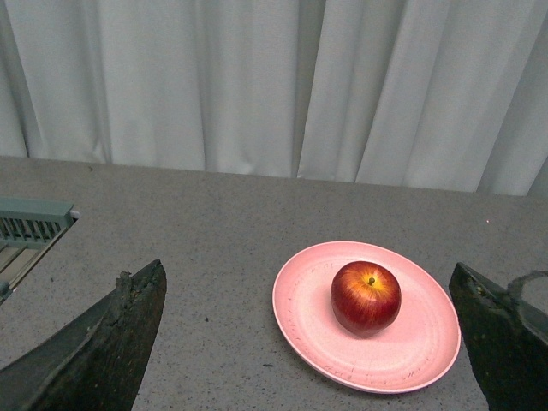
In the gripper's own coordinates, how far up or down is the plate located at (300,309) from its approach axis?

Down by 25.4 cm

How far forward, along the gripper's axis, is the plate located at (300,309) from the tips of the jaws?

23.0 cm

